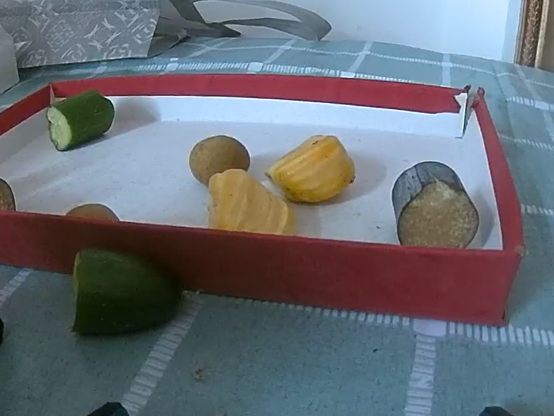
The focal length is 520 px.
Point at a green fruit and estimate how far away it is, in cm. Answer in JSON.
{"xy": [122, 294], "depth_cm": 17.7}
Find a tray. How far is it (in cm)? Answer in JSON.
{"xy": [344, 260], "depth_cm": 18.3}
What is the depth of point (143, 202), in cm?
26.4
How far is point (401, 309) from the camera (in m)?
0.20
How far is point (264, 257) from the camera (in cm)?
18.8
